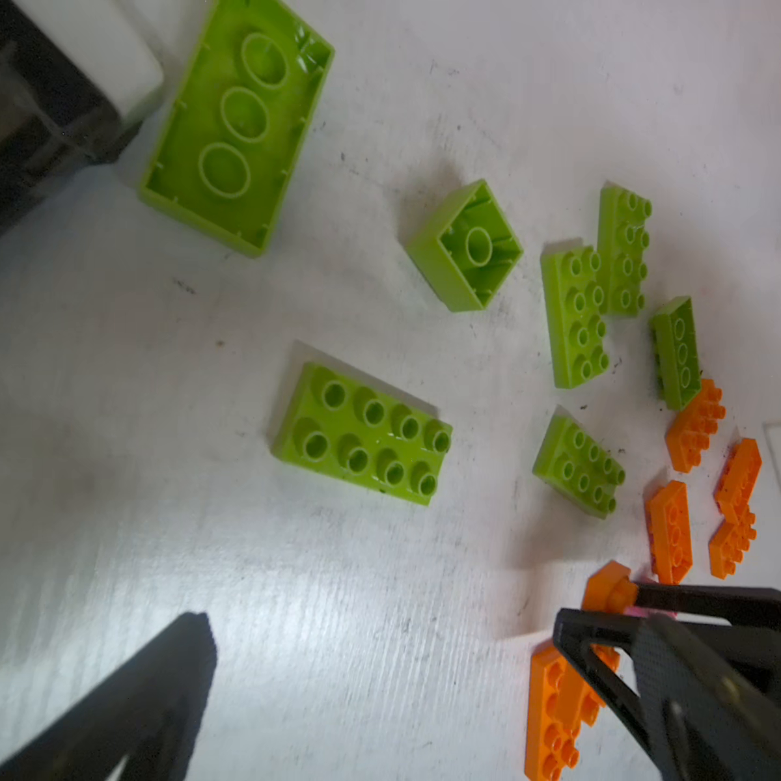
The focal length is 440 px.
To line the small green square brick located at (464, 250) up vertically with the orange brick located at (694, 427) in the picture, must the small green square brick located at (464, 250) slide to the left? no
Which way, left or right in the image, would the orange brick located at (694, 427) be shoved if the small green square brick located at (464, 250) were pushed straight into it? right
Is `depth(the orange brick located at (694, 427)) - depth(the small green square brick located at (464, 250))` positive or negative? positive
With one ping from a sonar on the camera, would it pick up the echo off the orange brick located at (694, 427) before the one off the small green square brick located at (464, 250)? no
